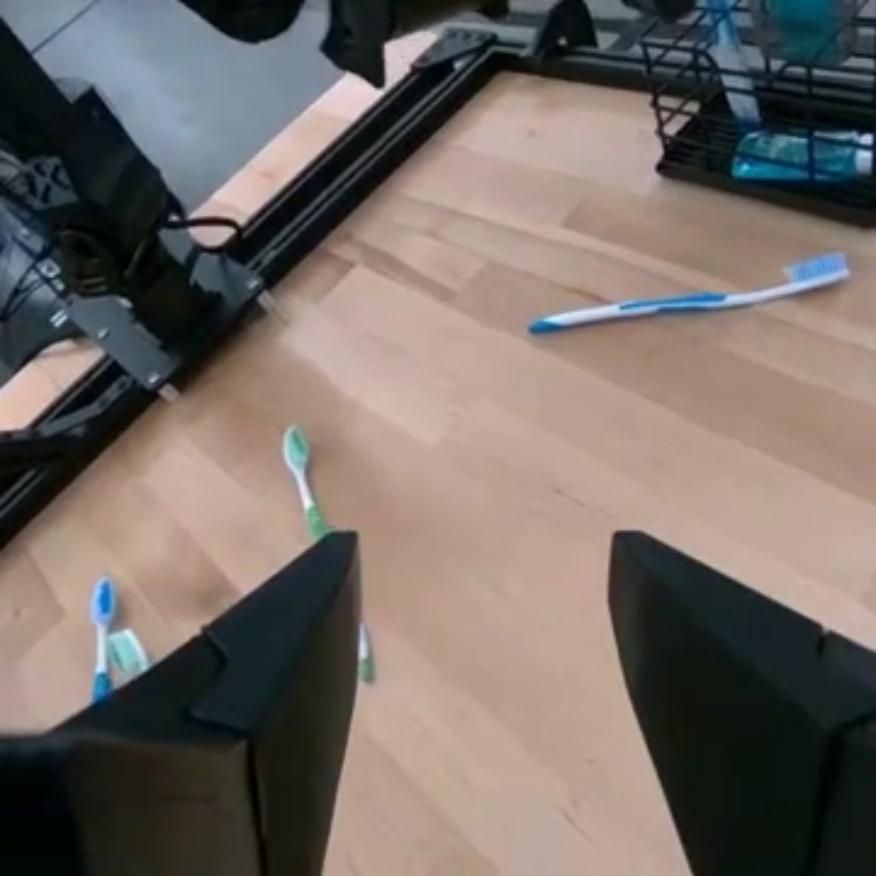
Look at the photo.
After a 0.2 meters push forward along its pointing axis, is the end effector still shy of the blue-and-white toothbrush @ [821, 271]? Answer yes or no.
Yes.
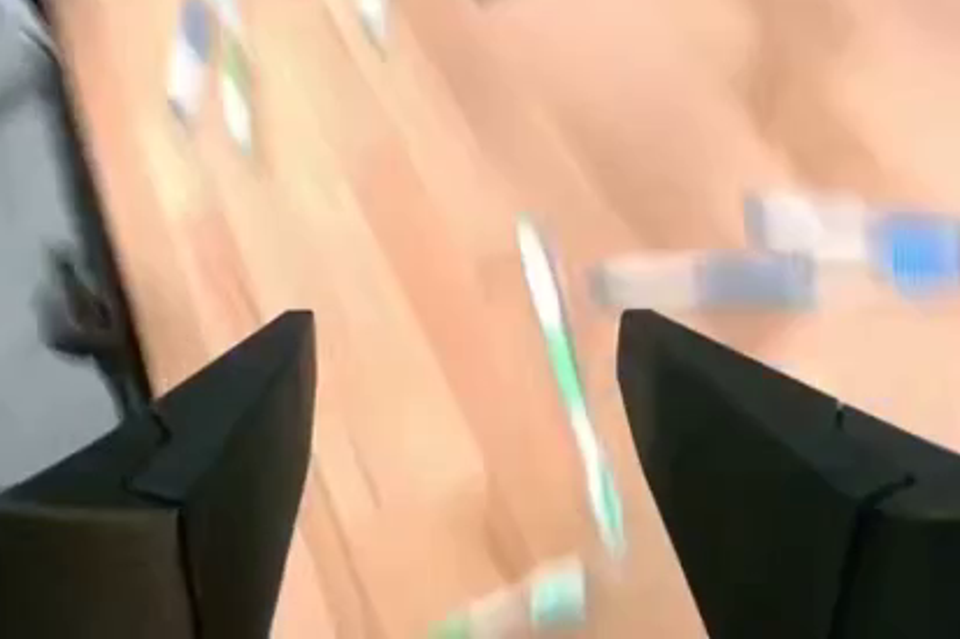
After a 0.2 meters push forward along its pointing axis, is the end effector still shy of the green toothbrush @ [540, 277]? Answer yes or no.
Yes.
